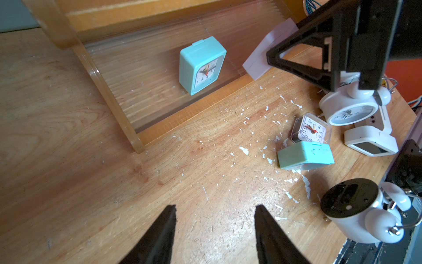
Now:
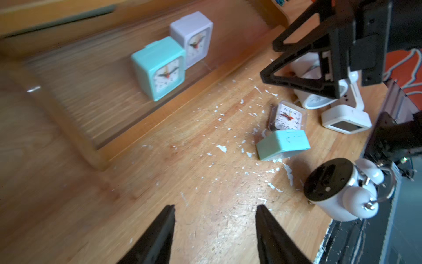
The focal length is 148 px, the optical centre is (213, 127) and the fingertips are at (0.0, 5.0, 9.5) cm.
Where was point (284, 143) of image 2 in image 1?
[309, 155]
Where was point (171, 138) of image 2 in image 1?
[198, 133]
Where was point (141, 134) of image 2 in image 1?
[175, 125]
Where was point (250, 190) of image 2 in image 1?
[268, 196]
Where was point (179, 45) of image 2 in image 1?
[222, 46]
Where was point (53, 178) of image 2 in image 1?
[94, 153]
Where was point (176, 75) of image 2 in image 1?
[211, 73]
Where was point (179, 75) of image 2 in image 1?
[214, 73]
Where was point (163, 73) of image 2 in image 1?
[203, 70]
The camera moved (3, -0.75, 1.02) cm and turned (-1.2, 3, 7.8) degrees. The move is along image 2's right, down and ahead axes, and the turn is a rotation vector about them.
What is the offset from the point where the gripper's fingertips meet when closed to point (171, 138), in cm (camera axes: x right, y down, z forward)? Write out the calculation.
Match in image 1: (198, 133)
Lens distortion: small
With the camera's turn undone = (198, 133) rotated by (1.2, -3, -7.8) degrees = (191, 132)
Parallax in x = 191 - 171 = 20 px
Pixels from centre = 191 - 213 = -22 px
Depth = (focal length × move right - pixels from centre × move ahead) / parallax = (148 × 3 - (-22) × 1.02) / 20 = (444 - (-22.44)) / 20 = 466.44 / 20 = 23.3 cm
Right of the camera = (x - centre x) × depth / focal length = (171 - 213) × 23.3 / 148 = -6.6 cm
Down from the camera = (y - centre y) × depth / focal length = (138 - 127) × 23.3 / 148 = 1.7 cm
Offset = (right, down, depth) - fingertips = (-6.6, 1.7, 23.3) - (0.0, 5.0, 9.5) = (-6.6, -3.3, 13.8) cm
Would the fingertips close on that exact spot? no
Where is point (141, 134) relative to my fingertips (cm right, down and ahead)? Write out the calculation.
Match in image 1: (175, 125)
Lens distortion: small
With the camera's turn undone = (175, 125) rotated by (1.2, -3, -7.8) degrees = (167, 128)
Parallax in x = 167 - 141 = 26 px
Pixels from centre = 167 - 213 = -46 px
Depth = (focal length × move right - pixels from centre × move ahead) / parallax = (148 × 3 - (-46) × 1.02) / 26 = (444 - (-46.92)) / 26 = 490.92 / 26 = 18.9 cm
Right of the camera = (x - centre x) × depth / focal length = (141 - 213) × 18.9 / 148 = -9.2 cm
Down from the camera = (y - centre y) × depth / focal length = (134 - 127) × 18.9 / 148 = 0.9 cm
Offset = (right, down, depth) - fingertips = (-9.2, 0.9, 18.9) - (0.0, 5.0, 9.5) = (-9.2, -4.1, 9.4) cm
Would the fingertips close on that exact spot? no
